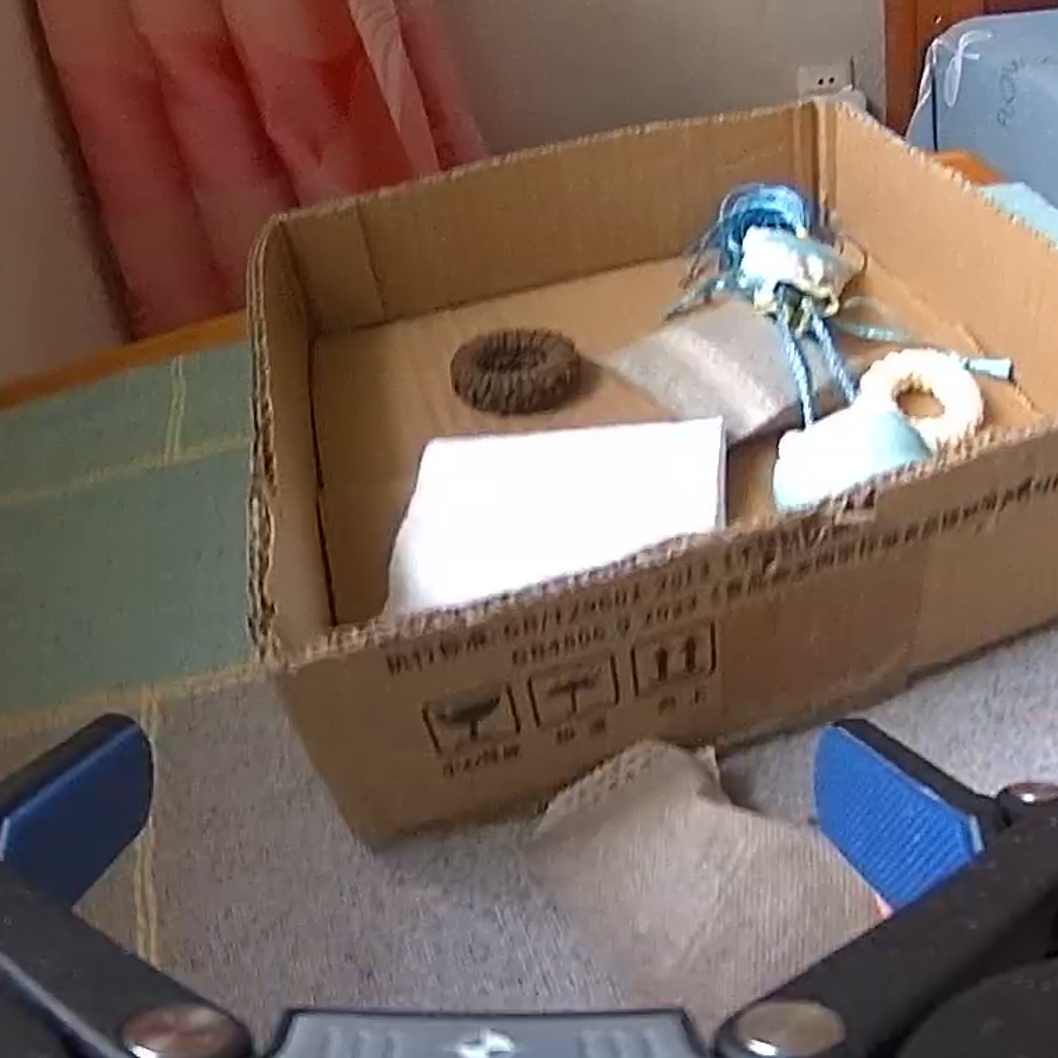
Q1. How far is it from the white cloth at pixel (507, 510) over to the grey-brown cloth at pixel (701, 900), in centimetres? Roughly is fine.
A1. 14 cm

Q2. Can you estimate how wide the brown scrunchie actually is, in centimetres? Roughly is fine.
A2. 5 cm

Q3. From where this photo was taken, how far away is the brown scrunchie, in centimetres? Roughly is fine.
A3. 36 cm

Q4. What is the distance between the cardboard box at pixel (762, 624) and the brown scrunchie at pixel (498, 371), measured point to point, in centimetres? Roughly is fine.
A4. 16 cm

